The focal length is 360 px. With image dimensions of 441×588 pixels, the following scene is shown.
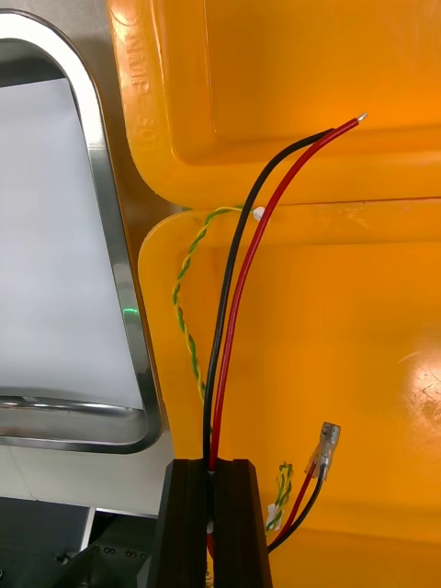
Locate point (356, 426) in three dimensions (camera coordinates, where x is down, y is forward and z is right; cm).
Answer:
(9.1, 24.7, 9.9)

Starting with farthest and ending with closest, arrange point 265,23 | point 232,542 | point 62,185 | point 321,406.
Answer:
point 321,406
point 62,185
point 265,23
point 232,542

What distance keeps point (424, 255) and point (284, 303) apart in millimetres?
79

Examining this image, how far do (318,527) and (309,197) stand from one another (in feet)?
0.951

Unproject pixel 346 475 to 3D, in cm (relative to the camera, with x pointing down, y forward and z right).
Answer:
(13.5, 26.8, 10.0)

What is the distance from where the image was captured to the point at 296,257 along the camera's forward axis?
0.204 metres

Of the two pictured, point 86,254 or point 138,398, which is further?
point 138,398

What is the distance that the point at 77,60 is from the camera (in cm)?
15.1

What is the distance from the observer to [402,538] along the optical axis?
286 millimetres

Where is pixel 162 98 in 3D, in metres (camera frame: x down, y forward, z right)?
(-0.066, 0.122, -0.017)

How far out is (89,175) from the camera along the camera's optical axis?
20.1 centimetres

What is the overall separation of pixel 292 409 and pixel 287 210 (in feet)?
0.540

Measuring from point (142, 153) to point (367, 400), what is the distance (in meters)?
0.204

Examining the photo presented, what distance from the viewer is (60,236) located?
0.220m

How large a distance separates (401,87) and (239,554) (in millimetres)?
189

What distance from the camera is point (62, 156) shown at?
0.199 meters

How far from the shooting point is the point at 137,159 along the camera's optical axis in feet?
0.428

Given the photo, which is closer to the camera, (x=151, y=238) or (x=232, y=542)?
(x=232, y=542)

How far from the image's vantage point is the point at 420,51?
155 millimetres

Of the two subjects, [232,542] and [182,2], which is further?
[182,2]

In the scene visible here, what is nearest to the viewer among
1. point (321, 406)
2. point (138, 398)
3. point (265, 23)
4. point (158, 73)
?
point (158, 73)

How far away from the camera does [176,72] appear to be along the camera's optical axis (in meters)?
0.128

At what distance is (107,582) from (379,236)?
59.8 cm
